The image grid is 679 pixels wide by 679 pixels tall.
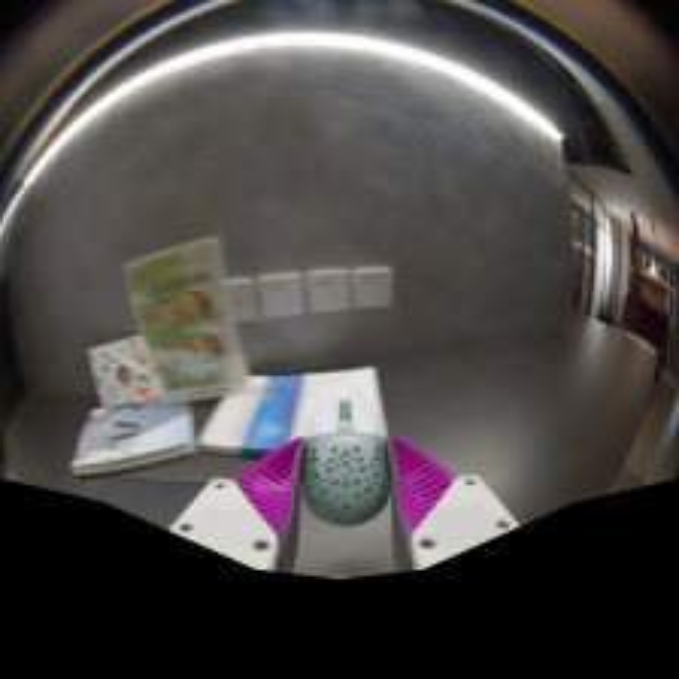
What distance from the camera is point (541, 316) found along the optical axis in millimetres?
788

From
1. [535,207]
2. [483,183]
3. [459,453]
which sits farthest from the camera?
[535,207]

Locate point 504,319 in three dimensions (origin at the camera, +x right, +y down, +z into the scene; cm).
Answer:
(53.2, -6.1, 73.8)

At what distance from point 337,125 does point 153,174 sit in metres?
0.426

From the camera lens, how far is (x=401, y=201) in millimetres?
542

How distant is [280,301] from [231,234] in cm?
17.9

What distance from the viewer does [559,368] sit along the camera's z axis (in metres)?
0.569

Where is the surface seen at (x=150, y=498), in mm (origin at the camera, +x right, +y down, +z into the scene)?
(-284, 239, 255)

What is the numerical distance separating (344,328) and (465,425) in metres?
0.343

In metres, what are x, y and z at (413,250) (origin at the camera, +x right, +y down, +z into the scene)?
(0.175, -0.211, 0.591)

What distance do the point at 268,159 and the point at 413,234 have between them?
37.2 centimetres

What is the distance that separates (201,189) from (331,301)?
15.19 inches

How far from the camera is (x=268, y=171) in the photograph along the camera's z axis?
45.3 centimetres

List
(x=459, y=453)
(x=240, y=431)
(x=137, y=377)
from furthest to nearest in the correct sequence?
1. (x=137, y=377)
2. (x=240, y=431)
3. (x=459, y=453)

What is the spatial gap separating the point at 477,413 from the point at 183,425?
1.845 ft

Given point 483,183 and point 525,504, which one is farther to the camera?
point 483,183

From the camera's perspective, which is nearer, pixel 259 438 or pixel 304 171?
pixel 259 438

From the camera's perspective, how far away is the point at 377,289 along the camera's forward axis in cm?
60.1

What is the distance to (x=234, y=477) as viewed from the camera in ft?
1.091

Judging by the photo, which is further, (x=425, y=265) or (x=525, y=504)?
(x=425, y=265)

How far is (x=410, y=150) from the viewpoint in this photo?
49.6 cm

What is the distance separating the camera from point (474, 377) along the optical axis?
57.7 cm

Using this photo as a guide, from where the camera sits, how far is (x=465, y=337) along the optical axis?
71.9 cm
